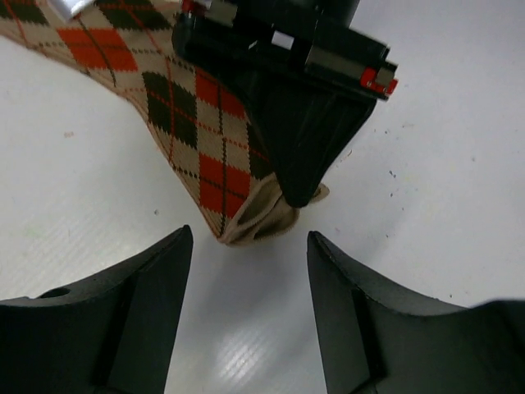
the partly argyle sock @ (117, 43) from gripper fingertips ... 17cm
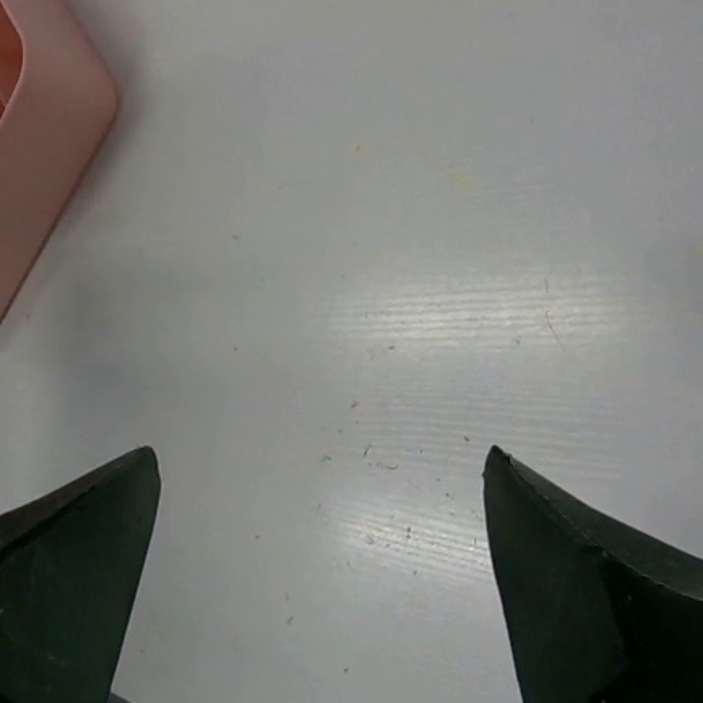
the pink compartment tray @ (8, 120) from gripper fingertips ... 45cm
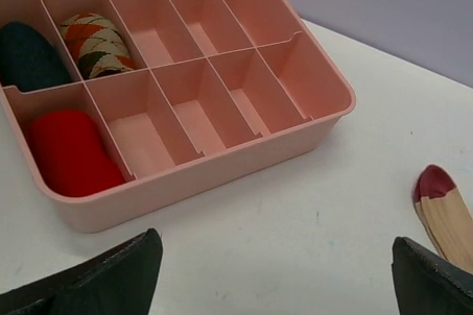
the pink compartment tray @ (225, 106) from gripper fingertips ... 29cm
